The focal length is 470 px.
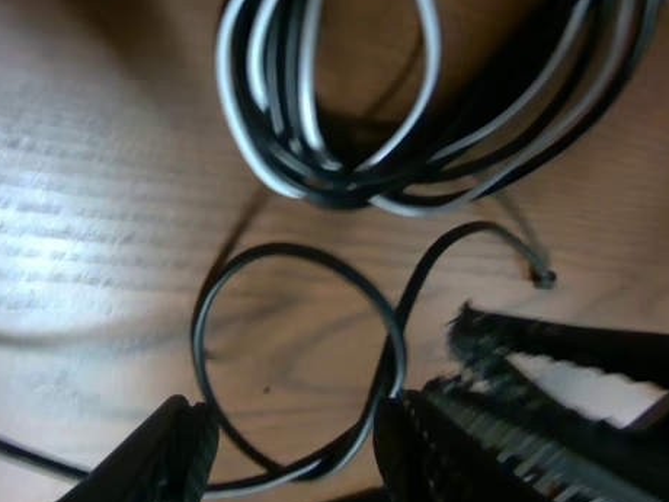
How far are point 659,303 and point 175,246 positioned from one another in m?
0.423

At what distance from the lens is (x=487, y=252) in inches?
9.66

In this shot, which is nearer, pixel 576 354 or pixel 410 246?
pixel 576 354

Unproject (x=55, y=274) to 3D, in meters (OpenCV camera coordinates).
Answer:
(-0.086, 0.007, 0.138)

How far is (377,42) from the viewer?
5.71 inches

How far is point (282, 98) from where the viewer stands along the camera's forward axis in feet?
0.451

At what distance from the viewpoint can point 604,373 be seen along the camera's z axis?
13.5cm

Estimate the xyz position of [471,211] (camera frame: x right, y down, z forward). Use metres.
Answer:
(0.061, -0.018, 0.219)

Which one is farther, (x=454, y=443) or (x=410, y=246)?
(x=410, y=246)

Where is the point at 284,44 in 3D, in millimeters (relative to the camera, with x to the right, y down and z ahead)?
(-14, -57, 129)

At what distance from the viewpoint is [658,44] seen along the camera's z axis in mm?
211

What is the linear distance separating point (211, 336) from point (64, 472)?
9.0 centimetres

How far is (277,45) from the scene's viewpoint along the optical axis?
129 millimetres

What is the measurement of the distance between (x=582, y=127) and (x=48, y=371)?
0.240m

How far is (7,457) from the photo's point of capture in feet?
0.567

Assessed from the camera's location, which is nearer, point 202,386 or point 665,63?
point 202,386

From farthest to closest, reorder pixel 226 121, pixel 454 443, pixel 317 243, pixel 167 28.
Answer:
1. pixel 317 243
2. pixel 226 121
3. pixel 167 28
4. pixel 454 443

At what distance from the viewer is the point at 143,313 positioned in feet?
0.534

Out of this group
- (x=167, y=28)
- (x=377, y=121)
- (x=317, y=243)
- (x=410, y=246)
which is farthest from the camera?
(x=410, y=246)

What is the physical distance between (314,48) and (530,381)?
0.399ft

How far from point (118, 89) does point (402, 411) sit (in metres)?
0.102

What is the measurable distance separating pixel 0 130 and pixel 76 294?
0.058 m

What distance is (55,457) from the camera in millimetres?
186
